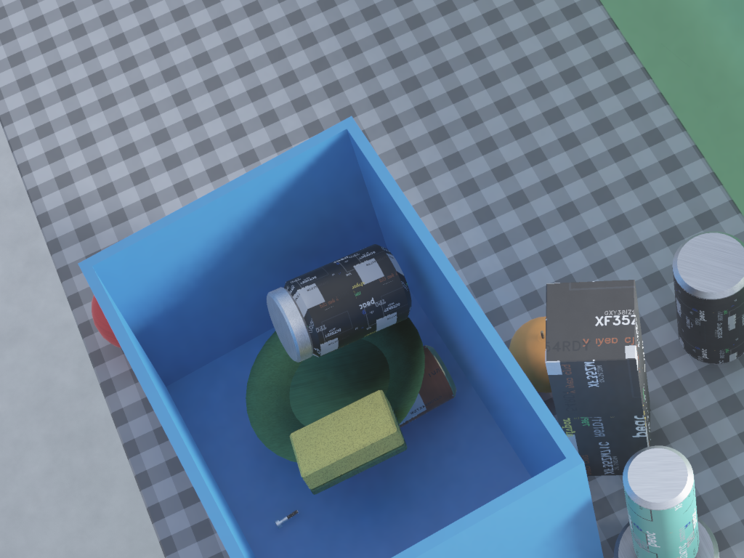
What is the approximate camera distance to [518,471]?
5.144 feet

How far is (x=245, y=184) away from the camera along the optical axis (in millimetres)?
1511

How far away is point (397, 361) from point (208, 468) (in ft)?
0.65

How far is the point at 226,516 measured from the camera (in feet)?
4.64

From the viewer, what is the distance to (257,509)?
159.6cm

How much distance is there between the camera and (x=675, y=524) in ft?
4.53

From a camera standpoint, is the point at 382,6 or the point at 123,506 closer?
the point at 382,6

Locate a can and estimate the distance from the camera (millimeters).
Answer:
(710, 296), 1488 millimeters

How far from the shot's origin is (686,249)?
151.2 cm

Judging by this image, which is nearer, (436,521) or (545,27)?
(436,521)

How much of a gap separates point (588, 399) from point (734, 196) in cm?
65.2

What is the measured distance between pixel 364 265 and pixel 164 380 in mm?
258

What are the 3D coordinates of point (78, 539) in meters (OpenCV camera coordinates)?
(-0.435, 0.387, 2.687)

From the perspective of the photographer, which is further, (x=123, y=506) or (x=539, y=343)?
(x=123, y=506)

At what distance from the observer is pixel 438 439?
5.242ft

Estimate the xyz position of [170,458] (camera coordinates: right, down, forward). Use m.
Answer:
(-0.183, 0.163, 1.642)

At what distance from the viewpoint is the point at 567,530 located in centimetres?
140.1

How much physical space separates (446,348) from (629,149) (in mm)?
269
